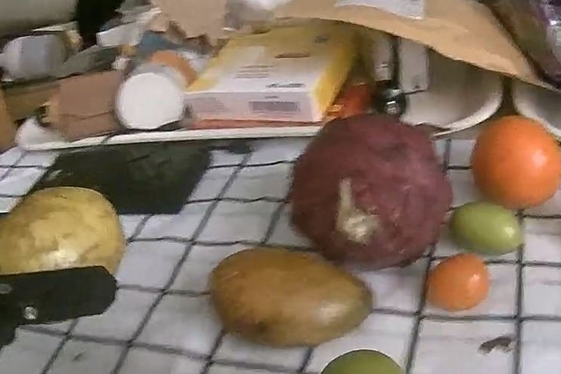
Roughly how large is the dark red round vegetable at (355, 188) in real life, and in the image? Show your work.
Real size: about 7.5 cm
Edges: (293, 176), (449, 206)
Apparent size = sqrt((449 - 293)^2 + (206 - 176)^2) = 159 px
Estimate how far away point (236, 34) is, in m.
0.447
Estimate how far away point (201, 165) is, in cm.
37.2
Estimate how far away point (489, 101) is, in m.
0.372
